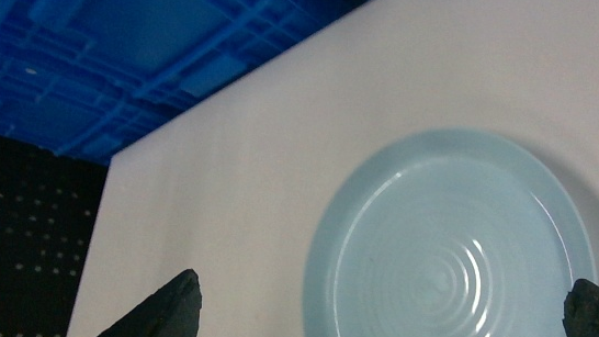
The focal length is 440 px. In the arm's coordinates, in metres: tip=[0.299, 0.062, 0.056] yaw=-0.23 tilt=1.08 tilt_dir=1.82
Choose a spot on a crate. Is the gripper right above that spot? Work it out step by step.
Crate: at (165, 7)
Spot straight below the gripper: (568, 329)
Offset right in the image ≈ -0.282 m
Offset up in the image ≈ 0.293 m
Image right, in the arm's axes = (cos(yaw), sin(yaw)) = (cos(-0.23), sin(-0.23)) = (0.974, -0.228)
Image up, in the arm's axes = (-sin(yaw), cos(yaw)) = (0.228, 0.974)
Move = offset right * image right + offset up * image up = -0.282 * (0.974, -0.228) + 0.293 * (0.228, 0.974) = (-0.208, 0.350) m
Goal = tip + move = (0.299, 0.062) + (-0.208, 0.350) = (0.091, 0.412) m
Distance to move = sqrt((-0.208)^2 + 0.350^2) = 0.407 m
Lined up (within 0.02 m)? 0.407 >= 0.02, so no
